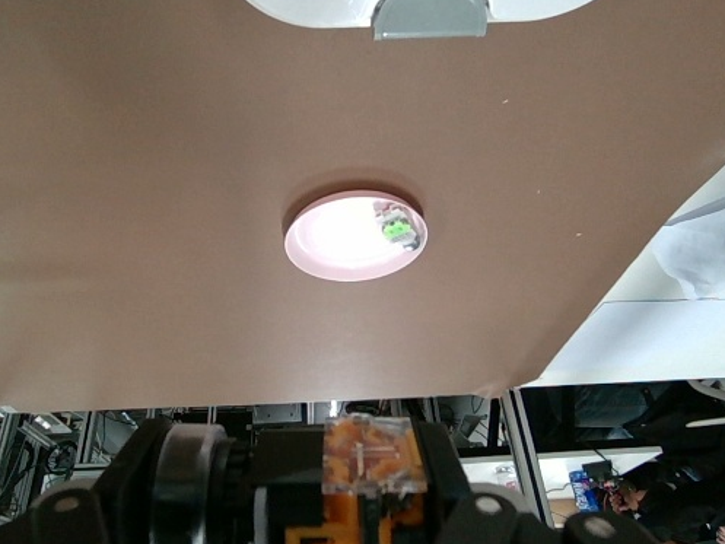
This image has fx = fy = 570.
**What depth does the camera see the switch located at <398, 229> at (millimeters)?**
704

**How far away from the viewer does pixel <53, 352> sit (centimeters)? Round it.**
96

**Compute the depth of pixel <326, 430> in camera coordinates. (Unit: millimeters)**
146

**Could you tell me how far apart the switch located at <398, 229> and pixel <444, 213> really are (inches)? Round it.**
3

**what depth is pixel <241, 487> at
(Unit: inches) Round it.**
5

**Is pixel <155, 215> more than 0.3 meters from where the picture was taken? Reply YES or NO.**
YES

